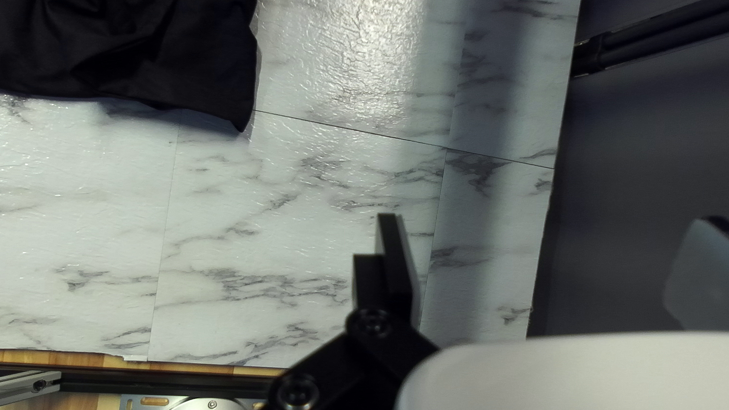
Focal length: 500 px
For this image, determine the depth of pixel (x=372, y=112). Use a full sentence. From where the picture was taken, pixel (x=372, y=112) is about 57.9 cm away.
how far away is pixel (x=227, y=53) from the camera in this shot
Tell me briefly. The scene depth at pixel (x=227, y=53) is 50.7 cm.
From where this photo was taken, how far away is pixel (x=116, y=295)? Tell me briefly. By my estimate, pixel (x=116, y=295) is 49.1 cm from the camera.
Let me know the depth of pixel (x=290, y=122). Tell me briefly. Pixel (x=290, y=122) lies at roughly 54.6 cm from the camera.
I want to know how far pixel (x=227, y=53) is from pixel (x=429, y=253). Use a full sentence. In the real scene, pixel (x=227, y=53) and pixel (x=429, y=253) are separated by 32.2 cm, point to point.
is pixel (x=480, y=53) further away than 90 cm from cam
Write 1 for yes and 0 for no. 0
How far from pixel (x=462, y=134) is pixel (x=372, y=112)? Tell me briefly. The distance of pixel (x=372, y=112) from pixel (x=462, y=134) is about 11.8 cm.
